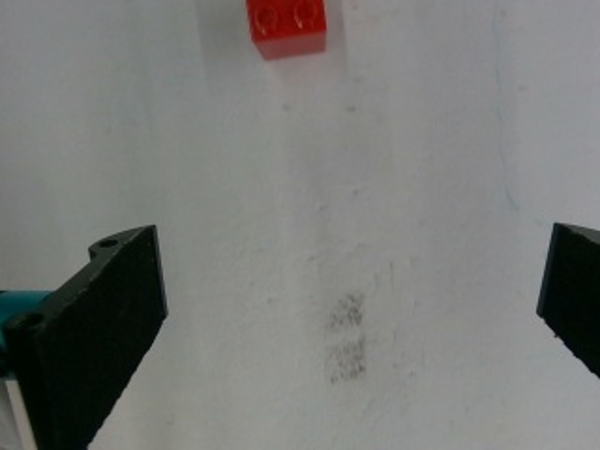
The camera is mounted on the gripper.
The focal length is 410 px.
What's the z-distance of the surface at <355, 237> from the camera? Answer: 0.213 metres
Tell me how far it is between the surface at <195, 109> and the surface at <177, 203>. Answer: 0.049 metres
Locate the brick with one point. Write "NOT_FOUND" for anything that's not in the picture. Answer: <287, 25>
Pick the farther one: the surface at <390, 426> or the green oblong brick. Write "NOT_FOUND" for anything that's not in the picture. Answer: NOT_FOUND
